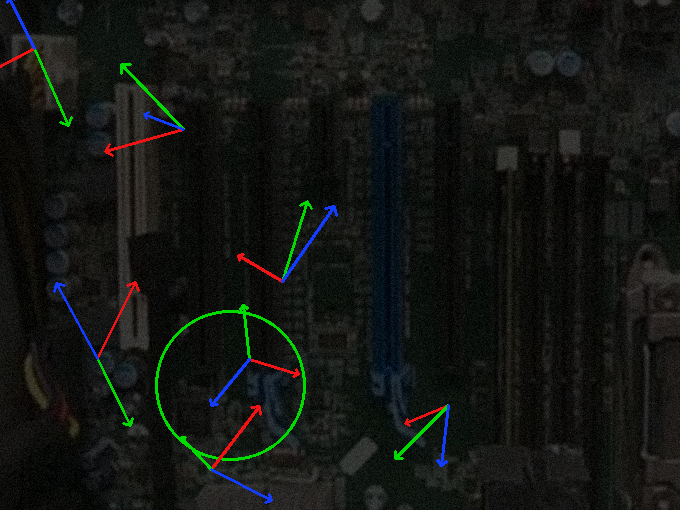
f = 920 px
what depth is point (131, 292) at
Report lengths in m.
0.311

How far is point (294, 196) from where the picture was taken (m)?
0.316

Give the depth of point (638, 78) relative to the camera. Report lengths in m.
0.295

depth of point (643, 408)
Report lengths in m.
0.303

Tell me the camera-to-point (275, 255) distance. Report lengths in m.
0.312

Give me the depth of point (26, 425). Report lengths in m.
0.274

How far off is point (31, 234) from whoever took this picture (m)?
0.319

